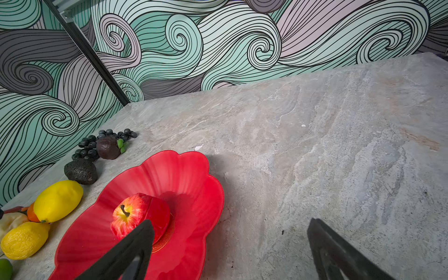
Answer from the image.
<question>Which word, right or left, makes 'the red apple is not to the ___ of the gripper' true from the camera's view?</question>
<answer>right</answer>
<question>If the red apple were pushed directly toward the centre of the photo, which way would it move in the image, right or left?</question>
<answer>right</answer>
